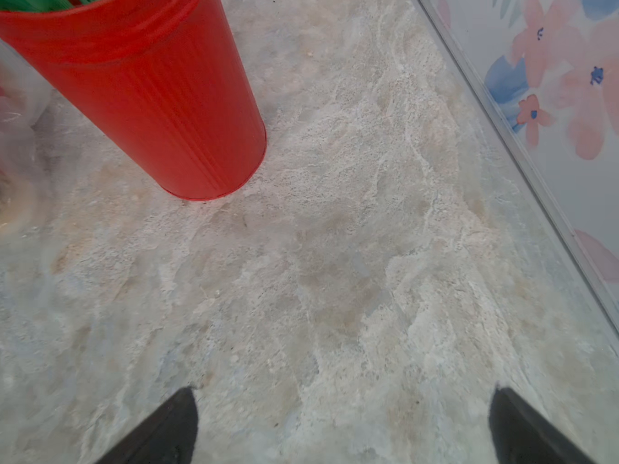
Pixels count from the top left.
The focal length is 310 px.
What's the image-vertical offset of the red straw cup from the gripper's line in the wrist camera? No need to be exact.
0.09 metres up
From the tips of the fingers, how far forward along the approach axis is the red straw cup? No need to be exact.
approximately 0.10 metres
Give the lateral move that would center the gripper on the red straw cup. No need to be exact.
0.10 metres to the left
